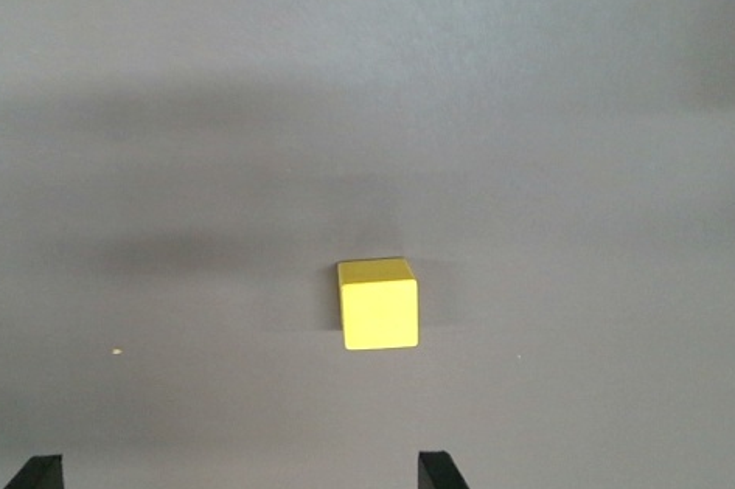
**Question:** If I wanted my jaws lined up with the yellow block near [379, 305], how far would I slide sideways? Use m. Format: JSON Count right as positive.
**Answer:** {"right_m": 0.079}

